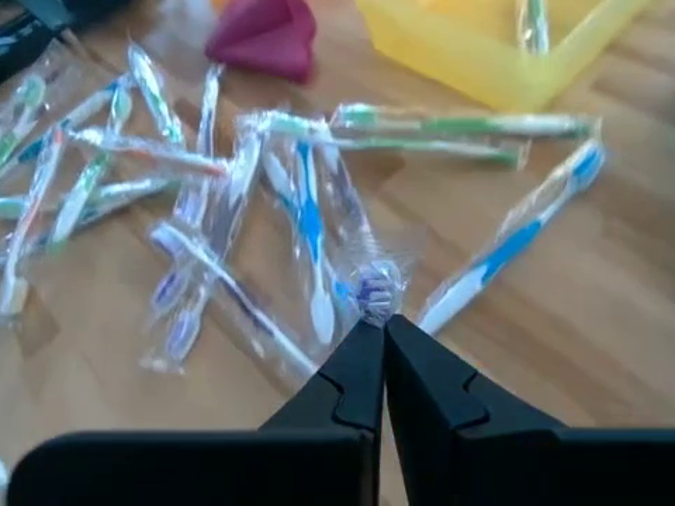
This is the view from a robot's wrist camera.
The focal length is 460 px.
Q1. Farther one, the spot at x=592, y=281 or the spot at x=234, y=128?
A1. spot at x=234, y=128

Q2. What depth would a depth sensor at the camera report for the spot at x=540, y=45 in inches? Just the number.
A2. 14.0

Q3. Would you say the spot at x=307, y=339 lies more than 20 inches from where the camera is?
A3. no

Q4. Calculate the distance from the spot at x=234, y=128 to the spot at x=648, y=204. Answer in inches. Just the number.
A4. 12.6

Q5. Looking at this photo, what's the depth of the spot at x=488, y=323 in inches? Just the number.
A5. 10.5

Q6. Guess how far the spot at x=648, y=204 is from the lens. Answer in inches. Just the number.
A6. 11.1

